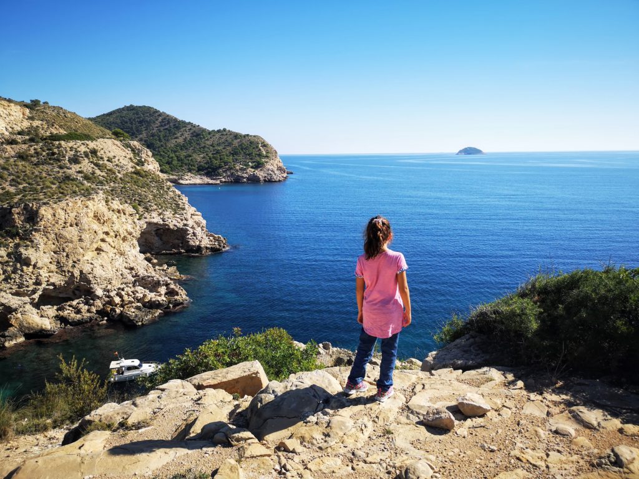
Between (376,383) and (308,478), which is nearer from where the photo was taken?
(308,478)

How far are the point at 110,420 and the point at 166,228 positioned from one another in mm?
43403

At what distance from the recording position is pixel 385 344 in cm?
621

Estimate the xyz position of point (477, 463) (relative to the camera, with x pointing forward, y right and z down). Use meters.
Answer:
(4.96, 2.04, 2.90)

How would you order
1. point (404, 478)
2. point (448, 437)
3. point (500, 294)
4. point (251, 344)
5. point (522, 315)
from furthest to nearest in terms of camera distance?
point (500, 294)
point (251, 344)
point (522, 315)
point (448, 437)
point (404, 478)

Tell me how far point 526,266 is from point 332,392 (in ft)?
129

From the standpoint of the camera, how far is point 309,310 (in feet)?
106

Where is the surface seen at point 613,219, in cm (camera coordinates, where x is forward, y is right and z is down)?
(5988, 4584, -316)

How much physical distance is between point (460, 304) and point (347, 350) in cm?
1287

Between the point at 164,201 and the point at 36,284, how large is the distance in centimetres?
2345

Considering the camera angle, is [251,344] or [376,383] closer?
[376,383]

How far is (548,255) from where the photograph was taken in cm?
4325

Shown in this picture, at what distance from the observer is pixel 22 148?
36438 mm

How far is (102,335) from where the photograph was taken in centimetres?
2867

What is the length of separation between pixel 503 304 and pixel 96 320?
30914 mm

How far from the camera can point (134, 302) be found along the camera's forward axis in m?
32.5

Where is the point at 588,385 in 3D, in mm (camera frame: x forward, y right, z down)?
(6879, 4819, 2619)

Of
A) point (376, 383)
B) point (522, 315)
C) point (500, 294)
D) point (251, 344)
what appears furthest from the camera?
point (500, 294)

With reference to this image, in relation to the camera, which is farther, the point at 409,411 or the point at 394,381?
the point at 394,381

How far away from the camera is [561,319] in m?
8.44

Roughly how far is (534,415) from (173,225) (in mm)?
47021

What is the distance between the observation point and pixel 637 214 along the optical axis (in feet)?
208

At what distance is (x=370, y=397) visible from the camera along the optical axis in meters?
6.53
